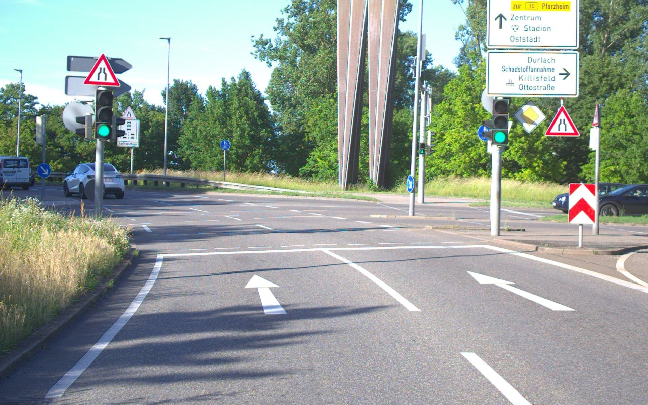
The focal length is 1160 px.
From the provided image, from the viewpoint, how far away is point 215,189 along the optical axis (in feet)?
191

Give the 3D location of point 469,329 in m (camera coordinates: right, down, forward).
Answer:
(1.50, 1.32, 11.70)

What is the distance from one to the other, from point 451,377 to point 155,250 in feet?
50.5

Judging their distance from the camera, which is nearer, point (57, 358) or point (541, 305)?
point (57, 358)

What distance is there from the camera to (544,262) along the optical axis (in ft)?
64.9

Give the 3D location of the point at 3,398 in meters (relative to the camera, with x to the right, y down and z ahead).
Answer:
(-2.27, 1.41, 8.23)

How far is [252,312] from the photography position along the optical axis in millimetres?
13142

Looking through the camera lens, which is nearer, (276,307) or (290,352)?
(290,352)

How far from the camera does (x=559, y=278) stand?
1724 centimetres

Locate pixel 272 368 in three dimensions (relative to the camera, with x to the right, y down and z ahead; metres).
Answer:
(-0.40, 1.37, 9.41)

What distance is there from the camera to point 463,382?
28.3 ft

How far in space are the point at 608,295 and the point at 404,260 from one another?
5834mm

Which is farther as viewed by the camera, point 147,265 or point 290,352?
point 147,265

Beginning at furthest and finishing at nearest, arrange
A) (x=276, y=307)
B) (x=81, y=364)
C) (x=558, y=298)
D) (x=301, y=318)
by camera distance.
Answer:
(x=558, y=298), (x=276, y=307), (x=301, y=318), (x=81, y=364)

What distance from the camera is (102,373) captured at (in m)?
9.17

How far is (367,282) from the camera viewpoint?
16410 millimetres

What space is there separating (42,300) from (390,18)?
58.2m

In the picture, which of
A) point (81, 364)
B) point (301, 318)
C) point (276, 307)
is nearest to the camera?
point (81, 364)

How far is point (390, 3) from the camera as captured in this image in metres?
68.4

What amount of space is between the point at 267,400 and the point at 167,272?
10.7 meters

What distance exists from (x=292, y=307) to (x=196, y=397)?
5357 mm

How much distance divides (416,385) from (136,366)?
2.37m

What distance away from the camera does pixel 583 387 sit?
336 inches
